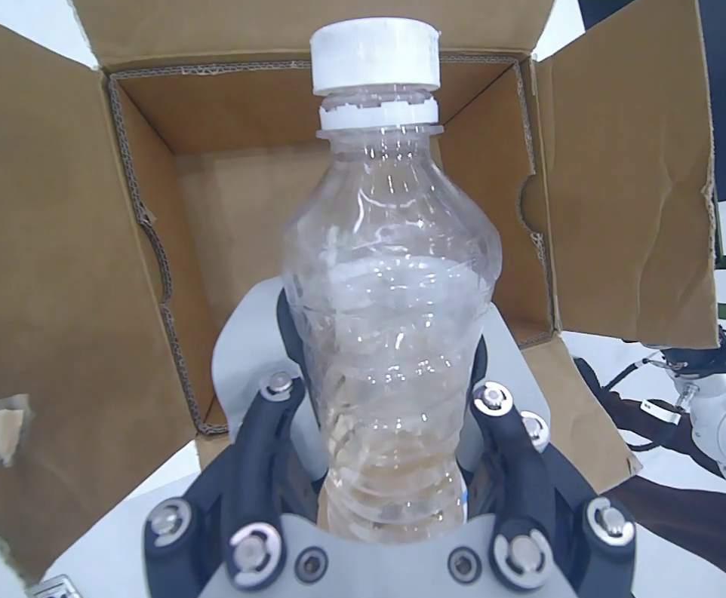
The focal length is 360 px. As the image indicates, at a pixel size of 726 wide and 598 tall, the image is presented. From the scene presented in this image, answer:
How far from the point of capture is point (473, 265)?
93mm

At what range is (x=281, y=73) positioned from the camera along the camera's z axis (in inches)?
10.05

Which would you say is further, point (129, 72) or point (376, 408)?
point (129, 72)

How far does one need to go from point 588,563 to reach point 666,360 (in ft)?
1.237

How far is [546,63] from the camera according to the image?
0.274 meters

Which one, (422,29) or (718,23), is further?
(718,23)

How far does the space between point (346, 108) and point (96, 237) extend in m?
0.172

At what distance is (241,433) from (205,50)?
9.64 inches

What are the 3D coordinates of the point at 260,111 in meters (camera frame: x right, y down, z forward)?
(-0.082, -0.151, 0.298)

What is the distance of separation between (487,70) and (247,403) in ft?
1.063

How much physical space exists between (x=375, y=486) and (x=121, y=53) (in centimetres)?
26.8

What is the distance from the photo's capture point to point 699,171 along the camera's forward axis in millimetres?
193

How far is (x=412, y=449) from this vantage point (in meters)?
0.105

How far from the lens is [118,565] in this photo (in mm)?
912

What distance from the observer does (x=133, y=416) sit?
195 mm

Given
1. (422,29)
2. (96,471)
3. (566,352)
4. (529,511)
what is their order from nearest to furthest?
(529,511) < (422,29) < (96,471) < (566,352)

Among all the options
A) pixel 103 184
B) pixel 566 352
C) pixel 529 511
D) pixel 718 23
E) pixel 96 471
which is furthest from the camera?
pixel 718 23

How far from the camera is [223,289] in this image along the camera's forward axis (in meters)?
0.386

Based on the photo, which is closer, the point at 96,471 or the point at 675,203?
the point at 96,471

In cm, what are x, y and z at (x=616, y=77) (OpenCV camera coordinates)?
(17.1, -15.1, 22.6)

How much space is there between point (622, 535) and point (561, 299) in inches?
10.90

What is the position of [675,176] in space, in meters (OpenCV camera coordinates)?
(0.196, -0.078, 0.207)

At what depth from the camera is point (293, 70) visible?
25.5 cm
